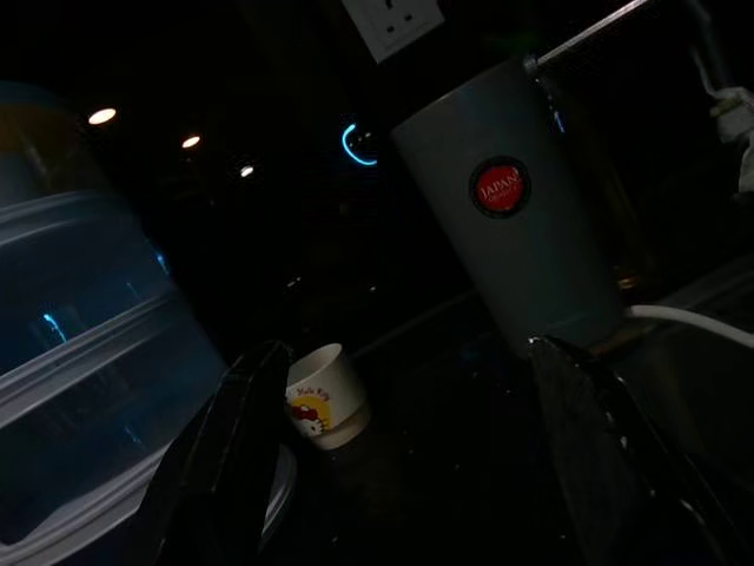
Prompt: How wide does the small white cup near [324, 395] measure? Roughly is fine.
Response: 8 centimeters.

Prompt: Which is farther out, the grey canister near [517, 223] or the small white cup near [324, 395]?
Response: The small white cup.

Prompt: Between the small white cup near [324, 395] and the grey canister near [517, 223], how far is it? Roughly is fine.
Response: 25 centimeters.

